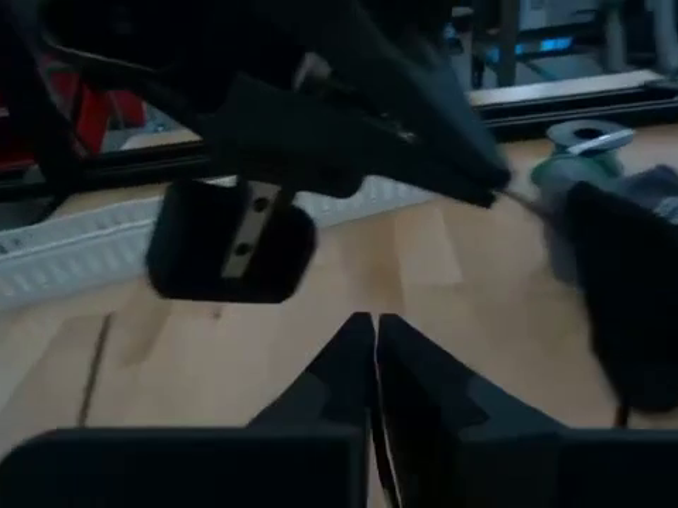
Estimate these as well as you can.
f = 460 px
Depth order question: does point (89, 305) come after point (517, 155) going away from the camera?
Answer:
No.
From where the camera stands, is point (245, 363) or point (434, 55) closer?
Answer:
Point (434, 55).
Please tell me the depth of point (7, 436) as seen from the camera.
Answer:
26.8 centimetres.
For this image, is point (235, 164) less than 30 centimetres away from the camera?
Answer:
Yes.
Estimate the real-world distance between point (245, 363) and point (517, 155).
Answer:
34.6 centimetres.
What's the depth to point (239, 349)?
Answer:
30.4 centimetres.
